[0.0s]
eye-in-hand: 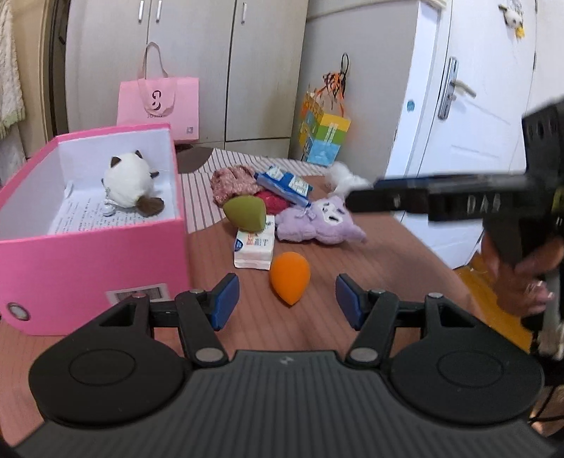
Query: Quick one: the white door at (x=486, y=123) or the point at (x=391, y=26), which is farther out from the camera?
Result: The white door at (x=486, y=123).
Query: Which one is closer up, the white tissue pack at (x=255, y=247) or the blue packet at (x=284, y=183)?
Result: The white tissue pack.
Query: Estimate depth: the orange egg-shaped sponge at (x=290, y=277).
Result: 24.1 centimetres.
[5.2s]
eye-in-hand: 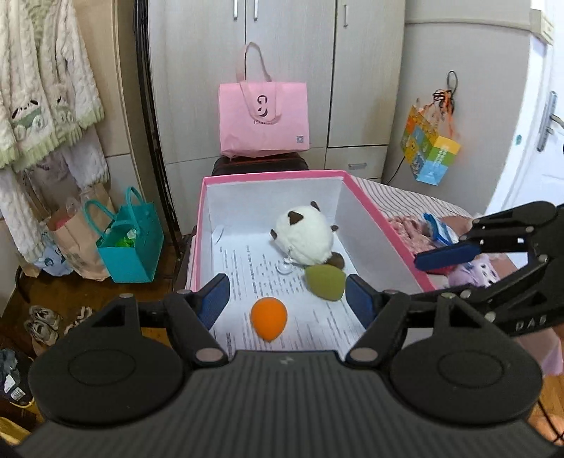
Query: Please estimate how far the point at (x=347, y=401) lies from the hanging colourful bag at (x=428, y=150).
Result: 92.4 centimetres.
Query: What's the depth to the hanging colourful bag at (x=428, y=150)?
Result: 78.8 centimetres.
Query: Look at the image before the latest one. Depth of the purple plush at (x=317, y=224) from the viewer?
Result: 32.7 centimetres.
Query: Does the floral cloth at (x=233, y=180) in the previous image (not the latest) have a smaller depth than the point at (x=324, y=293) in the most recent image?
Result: No.
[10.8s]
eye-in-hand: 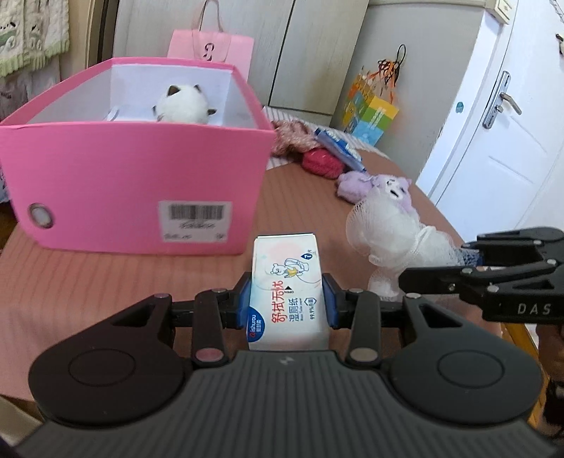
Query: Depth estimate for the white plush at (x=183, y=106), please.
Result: 30.5 centimetres.
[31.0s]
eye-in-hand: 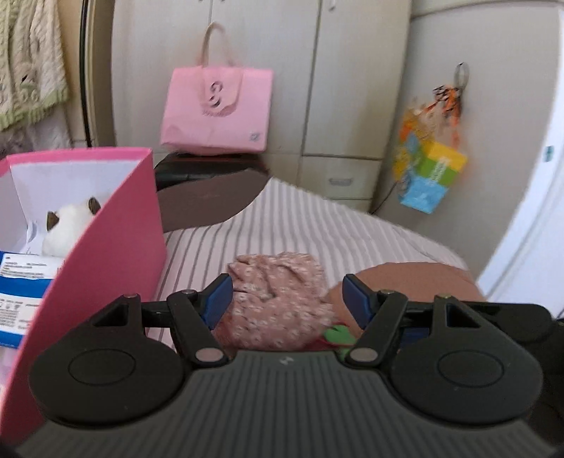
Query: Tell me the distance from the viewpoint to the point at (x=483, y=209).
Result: 48.9 centimetres.
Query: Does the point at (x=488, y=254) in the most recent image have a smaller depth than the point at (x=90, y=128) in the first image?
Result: Yes.
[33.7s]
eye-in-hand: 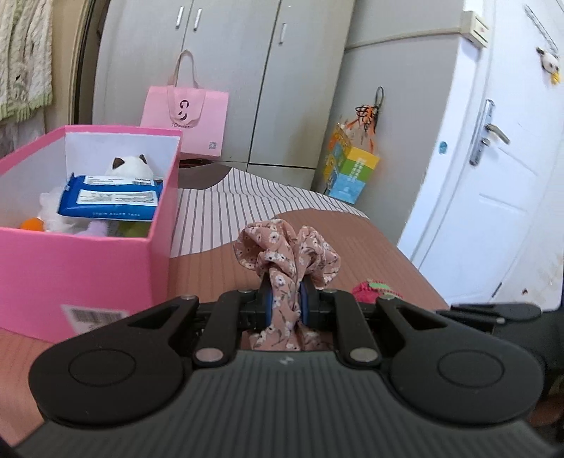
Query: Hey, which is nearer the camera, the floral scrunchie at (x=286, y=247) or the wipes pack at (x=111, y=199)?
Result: The floral scrunchie.
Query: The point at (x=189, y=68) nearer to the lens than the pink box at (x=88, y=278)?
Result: No.
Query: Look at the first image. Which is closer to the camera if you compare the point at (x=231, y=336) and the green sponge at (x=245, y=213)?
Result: The point at (x=231, y=336).
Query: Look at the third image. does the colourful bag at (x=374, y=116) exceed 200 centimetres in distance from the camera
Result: No.
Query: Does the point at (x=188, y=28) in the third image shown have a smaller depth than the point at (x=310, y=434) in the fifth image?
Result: No.
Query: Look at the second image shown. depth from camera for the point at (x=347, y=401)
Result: 4.5 centimetres.
